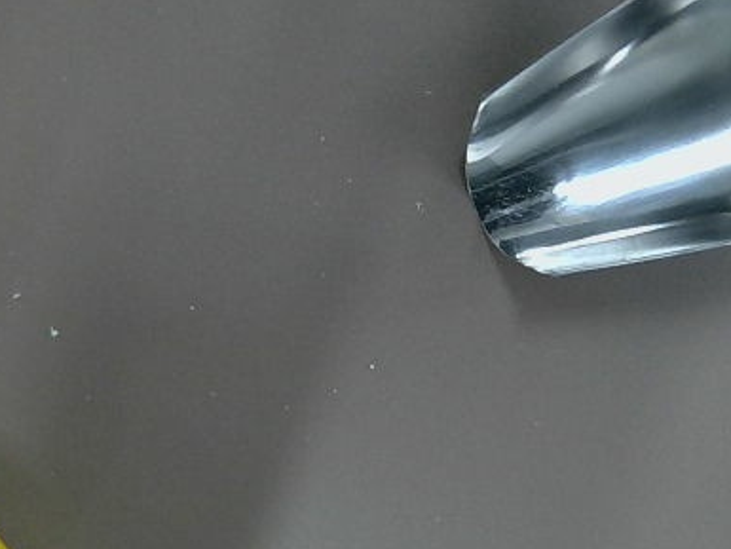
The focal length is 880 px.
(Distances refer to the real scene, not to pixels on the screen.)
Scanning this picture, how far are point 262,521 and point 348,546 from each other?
0.108 feet

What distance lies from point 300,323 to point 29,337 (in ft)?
0.33

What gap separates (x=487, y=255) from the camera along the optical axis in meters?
0.33

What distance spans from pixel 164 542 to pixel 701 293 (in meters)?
0.22

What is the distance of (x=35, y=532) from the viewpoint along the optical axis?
326 mm

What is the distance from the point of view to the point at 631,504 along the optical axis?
0.32 m

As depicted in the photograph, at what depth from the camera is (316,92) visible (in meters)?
0.34

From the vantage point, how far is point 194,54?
33.7 centimetres

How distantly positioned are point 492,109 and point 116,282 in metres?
0.15

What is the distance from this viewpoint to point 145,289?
33.1 cm

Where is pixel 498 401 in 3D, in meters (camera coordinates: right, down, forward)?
(0.050, 0.048, 0.325)

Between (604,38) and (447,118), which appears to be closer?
(604,38)

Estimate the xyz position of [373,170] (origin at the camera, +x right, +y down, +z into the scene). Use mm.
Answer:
(3, -39, 332)

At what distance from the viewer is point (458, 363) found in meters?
0.33

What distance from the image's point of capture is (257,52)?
0.34m

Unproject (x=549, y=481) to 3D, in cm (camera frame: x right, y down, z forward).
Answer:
(6.9, 7.7, 32.3)

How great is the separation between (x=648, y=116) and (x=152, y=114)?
18.2cm

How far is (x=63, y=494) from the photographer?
32.7 cm

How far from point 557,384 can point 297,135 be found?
13.5 cm

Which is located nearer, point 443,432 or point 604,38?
point 604,38
